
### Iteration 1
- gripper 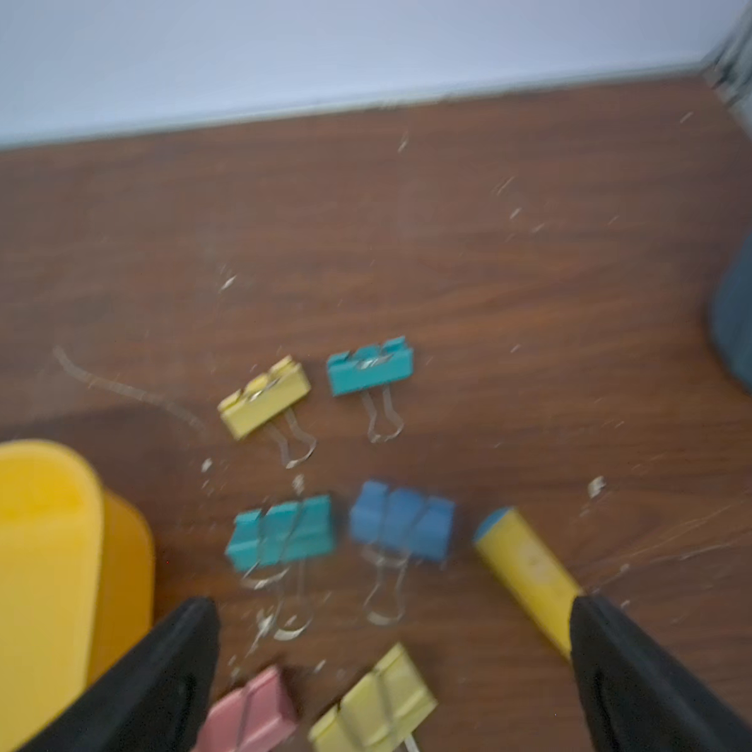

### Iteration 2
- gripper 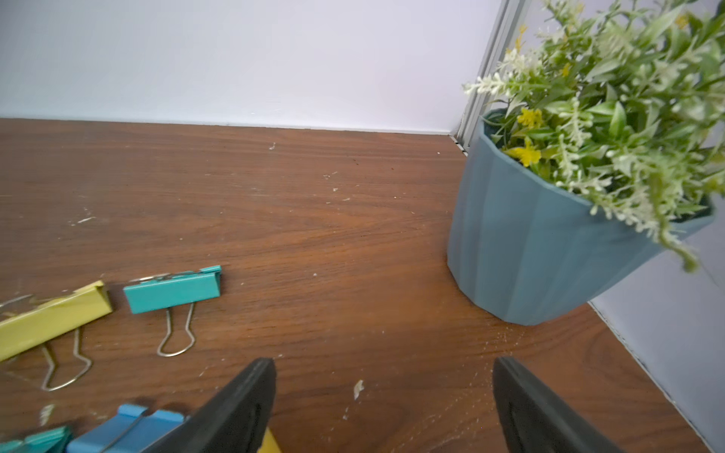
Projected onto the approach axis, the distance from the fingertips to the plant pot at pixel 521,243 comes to 3.0 inches.
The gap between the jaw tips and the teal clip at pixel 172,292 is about 6.7 inches.
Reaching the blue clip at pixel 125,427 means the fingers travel 4.9 inches left, 2.1 inches down and 0.4 inches forward.
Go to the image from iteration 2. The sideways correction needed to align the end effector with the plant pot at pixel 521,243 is 3.6 inches right.
